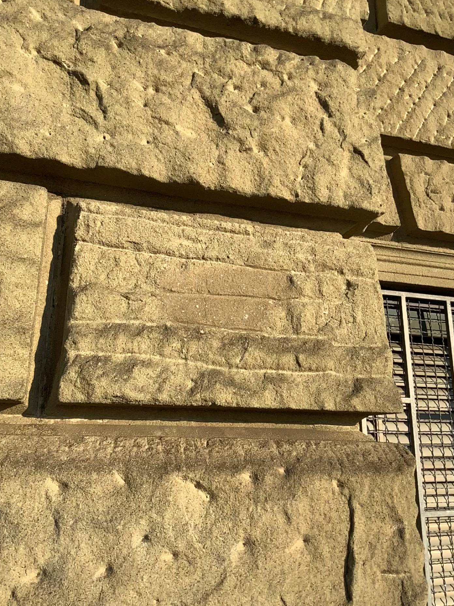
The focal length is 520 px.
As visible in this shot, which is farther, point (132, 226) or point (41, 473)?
point (132, 226)

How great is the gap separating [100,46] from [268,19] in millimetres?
487

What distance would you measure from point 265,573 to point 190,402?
35cm

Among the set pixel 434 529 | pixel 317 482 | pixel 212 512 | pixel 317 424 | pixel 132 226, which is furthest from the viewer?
pixel 434 529

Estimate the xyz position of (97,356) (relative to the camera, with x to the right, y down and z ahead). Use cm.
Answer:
(-26, 11, 103)

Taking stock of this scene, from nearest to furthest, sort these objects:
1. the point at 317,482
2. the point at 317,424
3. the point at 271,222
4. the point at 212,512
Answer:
the point at 212,512 < the point at 317,482 < the point at 317,424 < the point at 271,222

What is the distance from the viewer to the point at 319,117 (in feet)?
4.47

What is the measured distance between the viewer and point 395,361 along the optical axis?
1.96m

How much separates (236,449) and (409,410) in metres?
1.01

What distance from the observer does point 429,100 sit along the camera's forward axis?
201 cm

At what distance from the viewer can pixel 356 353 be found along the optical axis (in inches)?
48.3

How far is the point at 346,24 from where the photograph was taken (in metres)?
1.52

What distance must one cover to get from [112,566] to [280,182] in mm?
910

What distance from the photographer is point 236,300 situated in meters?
1.18

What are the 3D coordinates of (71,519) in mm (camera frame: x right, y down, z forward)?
(-276, 383, 927)

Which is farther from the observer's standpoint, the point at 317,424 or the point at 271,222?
the point at 271,222

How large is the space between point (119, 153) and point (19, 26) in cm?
37

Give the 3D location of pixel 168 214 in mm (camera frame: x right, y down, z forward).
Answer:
(-137, -206, 1211)

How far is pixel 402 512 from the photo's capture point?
1141 millimetres

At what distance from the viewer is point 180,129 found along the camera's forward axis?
4.06ft

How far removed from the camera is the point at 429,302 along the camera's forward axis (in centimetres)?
193

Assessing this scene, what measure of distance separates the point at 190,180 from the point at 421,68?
1.36 meters

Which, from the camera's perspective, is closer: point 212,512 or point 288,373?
point 212,512
